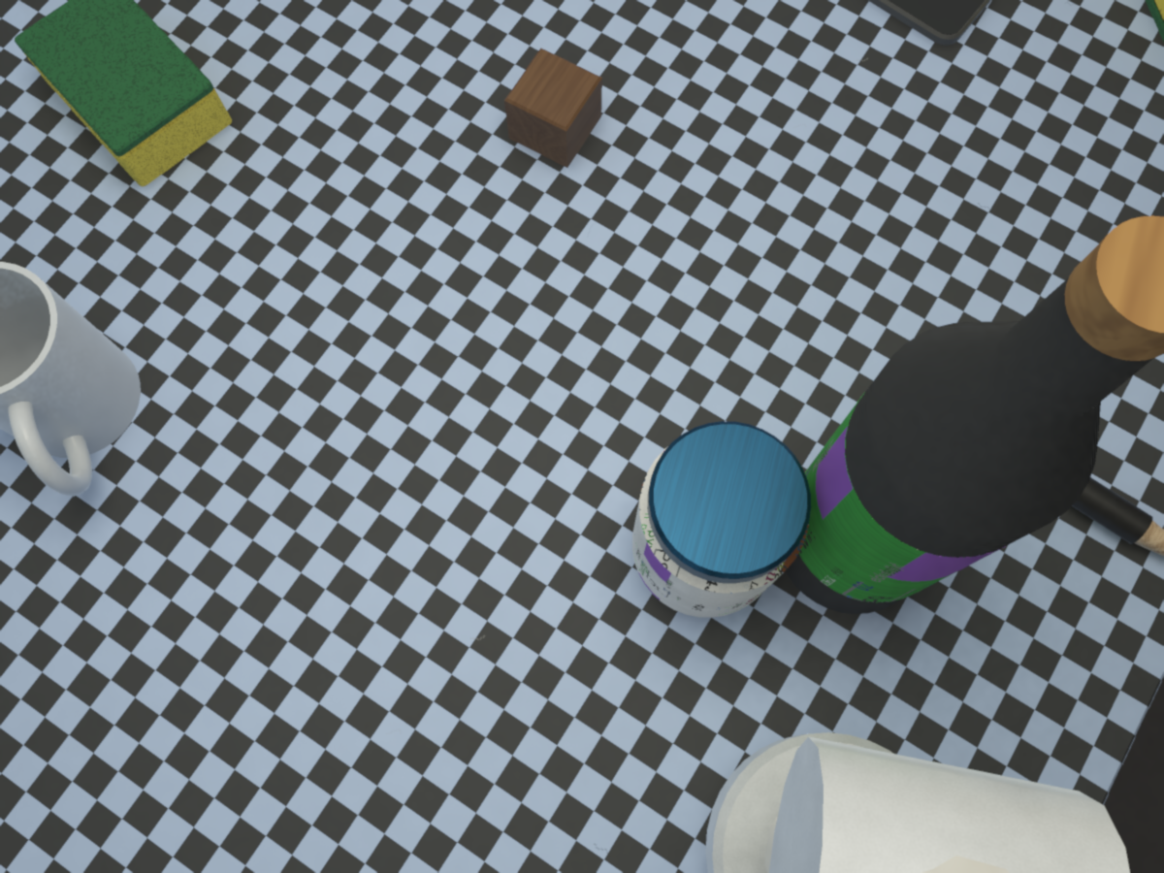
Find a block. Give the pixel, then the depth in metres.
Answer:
(554, 107), 0.562 metres

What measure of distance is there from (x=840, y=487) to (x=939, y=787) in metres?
0.12

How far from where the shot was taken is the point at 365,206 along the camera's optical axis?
0.59m

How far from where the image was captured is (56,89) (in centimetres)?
57.7

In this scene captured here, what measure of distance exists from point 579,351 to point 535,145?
124 mm

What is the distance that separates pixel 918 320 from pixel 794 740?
237 mm

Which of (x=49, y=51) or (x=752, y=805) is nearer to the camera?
(x=752, y=805)

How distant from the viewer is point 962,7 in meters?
0.62

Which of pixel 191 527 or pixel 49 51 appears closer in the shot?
pixel 191 527

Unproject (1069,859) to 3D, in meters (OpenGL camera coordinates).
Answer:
(0.139, -0.121, -0.300)

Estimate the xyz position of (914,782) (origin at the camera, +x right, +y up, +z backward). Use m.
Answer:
(0.100, -0.105, -0.317)

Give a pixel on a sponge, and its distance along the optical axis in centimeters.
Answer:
(125,82), 56.9 centimeters

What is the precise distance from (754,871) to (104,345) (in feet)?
1.29

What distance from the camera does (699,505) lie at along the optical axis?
430mm

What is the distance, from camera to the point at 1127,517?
516mm

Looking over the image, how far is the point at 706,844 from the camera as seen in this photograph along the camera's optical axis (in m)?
0.48

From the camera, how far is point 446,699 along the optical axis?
508mm

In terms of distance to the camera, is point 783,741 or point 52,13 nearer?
point 783,741

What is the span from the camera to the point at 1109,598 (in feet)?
1.71
